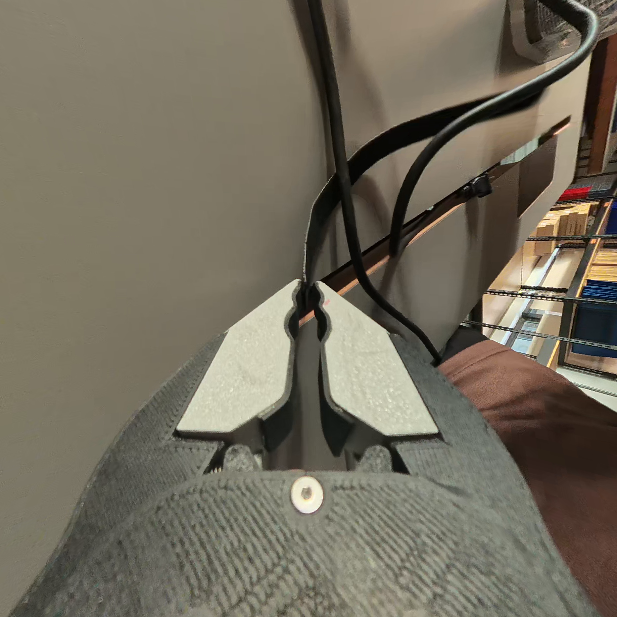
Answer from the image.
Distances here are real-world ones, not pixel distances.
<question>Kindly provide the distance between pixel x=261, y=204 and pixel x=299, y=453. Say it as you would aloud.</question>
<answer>Seventeen centimetres</answer>
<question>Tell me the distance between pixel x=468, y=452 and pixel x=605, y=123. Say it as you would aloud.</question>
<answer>One hundred twenty-one centimetres</answer>
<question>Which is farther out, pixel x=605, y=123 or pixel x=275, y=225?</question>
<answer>Pixel x=605, y=123</answer>
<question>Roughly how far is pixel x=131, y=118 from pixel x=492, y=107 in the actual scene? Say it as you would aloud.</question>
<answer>Seventeen centimetres</answer>
